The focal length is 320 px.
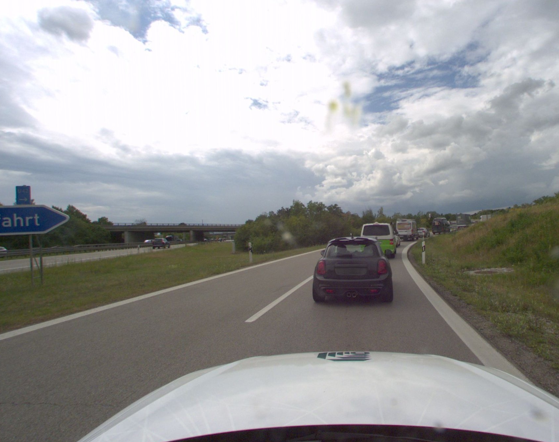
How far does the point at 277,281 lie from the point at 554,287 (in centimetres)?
778

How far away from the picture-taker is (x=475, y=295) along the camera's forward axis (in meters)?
6.07

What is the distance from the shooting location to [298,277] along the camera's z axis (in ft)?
35.8

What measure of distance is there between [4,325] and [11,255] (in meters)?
36.6

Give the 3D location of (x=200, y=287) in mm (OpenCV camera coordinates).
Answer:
(-2152, 1893, 9664)

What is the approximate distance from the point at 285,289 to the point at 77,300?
5134 mm

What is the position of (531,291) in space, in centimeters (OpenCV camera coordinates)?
(630, 175, 694)

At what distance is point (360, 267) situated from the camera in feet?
21.2

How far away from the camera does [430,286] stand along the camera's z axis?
26.3ft

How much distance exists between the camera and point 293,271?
1274 centimetres

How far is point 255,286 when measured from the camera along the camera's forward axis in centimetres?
963

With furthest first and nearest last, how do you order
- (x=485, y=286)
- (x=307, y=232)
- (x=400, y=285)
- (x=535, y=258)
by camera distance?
(x=307, y=232) → (x=535, y=258) → (x=400, y=285) → (x=485, y=286)

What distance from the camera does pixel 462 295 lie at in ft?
22.0

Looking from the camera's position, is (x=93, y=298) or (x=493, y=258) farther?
(x=493, y=258)

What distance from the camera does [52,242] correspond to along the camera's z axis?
78414mm

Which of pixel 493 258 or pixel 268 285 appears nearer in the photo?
pixel 268 285

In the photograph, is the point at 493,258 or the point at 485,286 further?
the point at 493,258

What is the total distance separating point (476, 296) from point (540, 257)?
508 cm

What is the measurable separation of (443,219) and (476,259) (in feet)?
140

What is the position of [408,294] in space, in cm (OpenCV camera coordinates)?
(306, 172, 707)

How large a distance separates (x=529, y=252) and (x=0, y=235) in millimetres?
18413

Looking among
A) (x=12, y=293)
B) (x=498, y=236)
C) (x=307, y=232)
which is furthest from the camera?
(x=307, y=232)

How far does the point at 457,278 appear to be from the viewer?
9.27 metres
